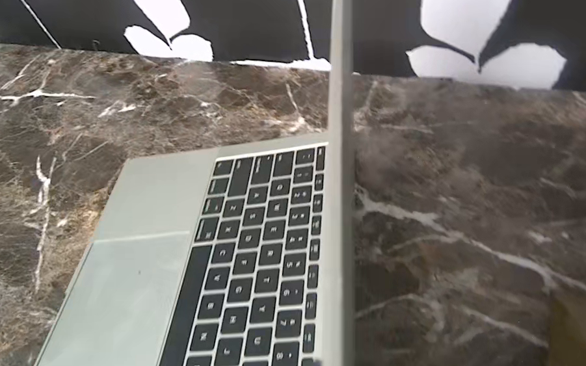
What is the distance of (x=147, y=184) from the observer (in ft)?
1.359

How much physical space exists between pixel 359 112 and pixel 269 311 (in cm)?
18.5

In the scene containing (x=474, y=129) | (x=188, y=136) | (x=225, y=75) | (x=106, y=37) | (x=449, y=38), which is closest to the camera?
(x=474, y=129)

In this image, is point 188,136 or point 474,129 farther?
point 188,136

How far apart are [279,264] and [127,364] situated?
112mm

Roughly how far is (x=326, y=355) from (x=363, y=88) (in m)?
0.354

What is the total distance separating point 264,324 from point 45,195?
0.911 feet

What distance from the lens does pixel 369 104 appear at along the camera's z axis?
1.311ft

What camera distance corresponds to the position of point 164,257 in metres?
0.356

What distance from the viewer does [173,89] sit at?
0.503 meters

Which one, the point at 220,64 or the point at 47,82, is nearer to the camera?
the point at 220,64

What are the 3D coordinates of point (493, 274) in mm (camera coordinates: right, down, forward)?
(130, 54, 278)

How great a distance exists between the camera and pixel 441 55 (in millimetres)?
393

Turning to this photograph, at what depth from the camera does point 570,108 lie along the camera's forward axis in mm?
332

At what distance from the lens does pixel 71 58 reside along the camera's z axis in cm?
61.2

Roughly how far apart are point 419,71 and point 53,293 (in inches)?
14.24

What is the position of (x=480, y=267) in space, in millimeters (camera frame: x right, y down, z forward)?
(124, 51, 284)

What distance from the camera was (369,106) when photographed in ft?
1.304

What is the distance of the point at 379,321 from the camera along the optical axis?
28.4 cm

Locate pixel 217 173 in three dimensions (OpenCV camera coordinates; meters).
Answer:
(-0.064, -0.010, 0.395)

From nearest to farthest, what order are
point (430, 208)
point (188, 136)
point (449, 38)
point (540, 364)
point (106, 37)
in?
point (540, 364)
point (430, 208)
point (449, 38)
point (188, 136)
point (106, 37)

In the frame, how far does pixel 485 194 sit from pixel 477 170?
0.070ft
